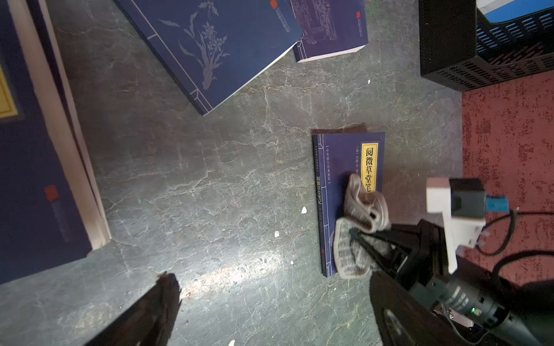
### What's the straight-line gap from fingertip to the book seen at (341, 156), in centimetres? Answer in a sentence.
The Euclidean distance from the gripper fingertips to the book seen at (341, 156) is 22.3 cm.

